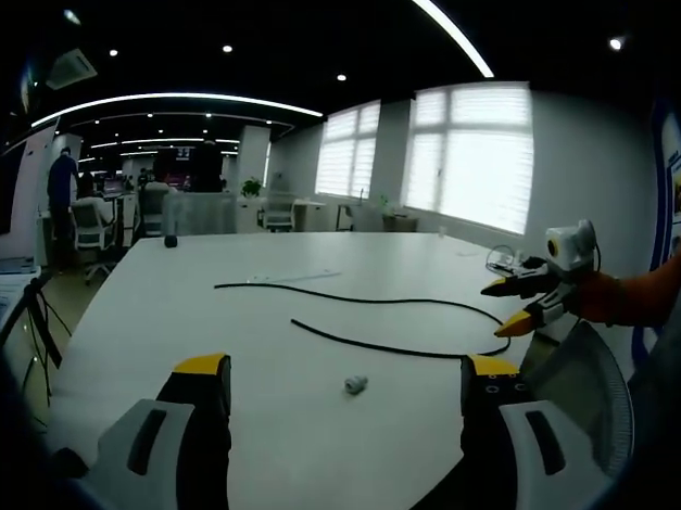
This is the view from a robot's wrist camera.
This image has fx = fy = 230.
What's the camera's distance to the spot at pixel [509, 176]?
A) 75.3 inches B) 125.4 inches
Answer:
A)
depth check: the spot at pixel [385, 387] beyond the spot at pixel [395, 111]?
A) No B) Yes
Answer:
A)
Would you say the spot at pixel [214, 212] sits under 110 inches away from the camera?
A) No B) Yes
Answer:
B)
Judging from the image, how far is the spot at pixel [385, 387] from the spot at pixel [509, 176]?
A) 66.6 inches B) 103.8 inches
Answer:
B)
